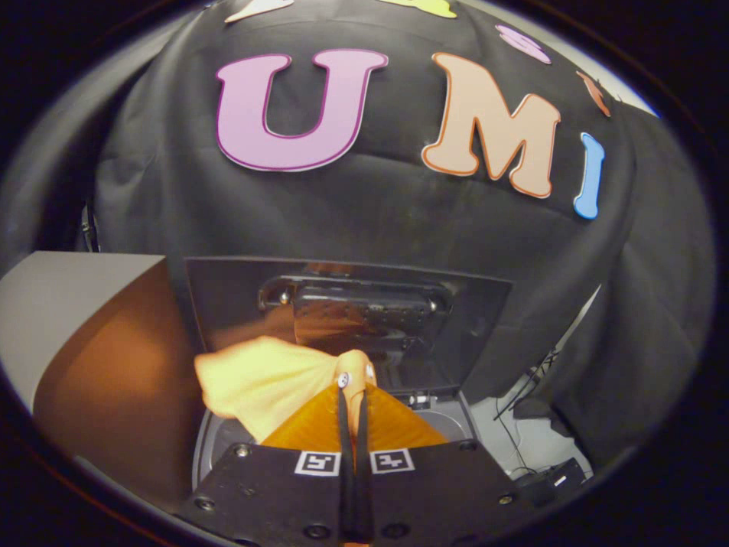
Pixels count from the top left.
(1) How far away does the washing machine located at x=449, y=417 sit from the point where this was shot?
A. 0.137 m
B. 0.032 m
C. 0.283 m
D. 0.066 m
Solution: C
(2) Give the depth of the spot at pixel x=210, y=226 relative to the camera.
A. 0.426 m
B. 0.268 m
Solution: A
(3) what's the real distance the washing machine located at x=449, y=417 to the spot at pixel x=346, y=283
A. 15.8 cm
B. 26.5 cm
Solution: B
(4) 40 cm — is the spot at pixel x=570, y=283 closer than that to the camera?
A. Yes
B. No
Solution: B
